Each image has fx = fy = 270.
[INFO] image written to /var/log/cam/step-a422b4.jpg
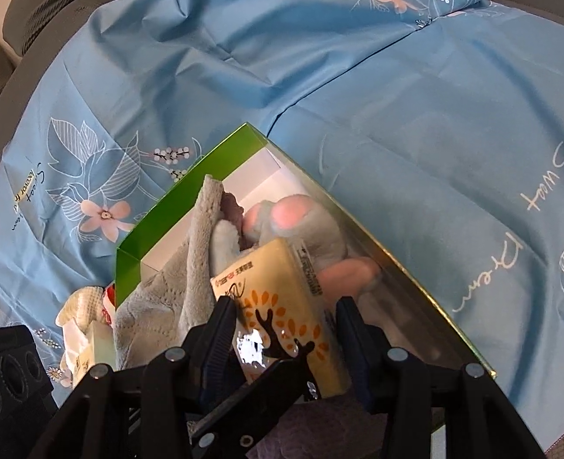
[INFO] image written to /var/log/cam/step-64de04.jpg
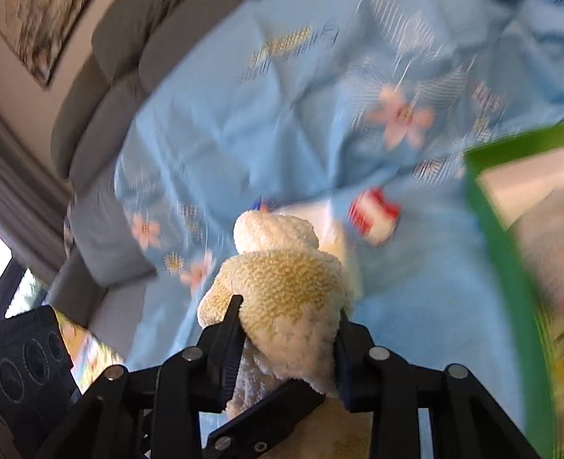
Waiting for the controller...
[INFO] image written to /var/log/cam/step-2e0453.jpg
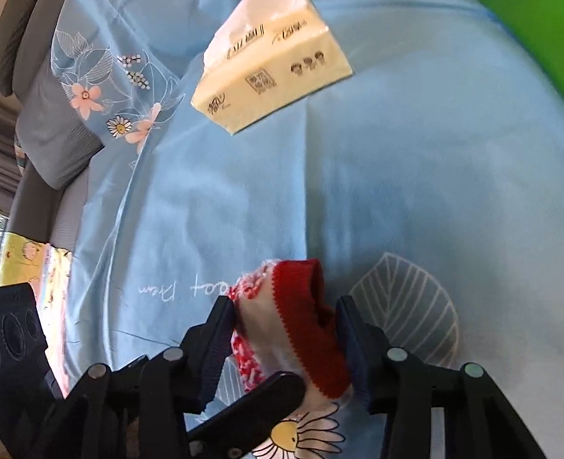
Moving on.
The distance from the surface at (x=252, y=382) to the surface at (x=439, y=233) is 10.9cm.
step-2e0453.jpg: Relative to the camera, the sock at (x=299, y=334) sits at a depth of 10.2cm.
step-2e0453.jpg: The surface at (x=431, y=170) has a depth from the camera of 12.1cm.
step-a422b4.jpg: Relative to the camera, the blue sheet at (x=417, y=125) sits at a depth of 21.2cm.
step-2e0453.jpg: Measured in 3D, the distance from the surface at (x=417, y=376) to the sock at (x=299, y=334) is 5.0cm.
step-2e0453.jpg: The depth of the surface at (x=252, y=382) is 10.5cm.
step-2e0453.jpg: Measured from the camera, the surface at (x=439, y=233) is 11.1cm away.
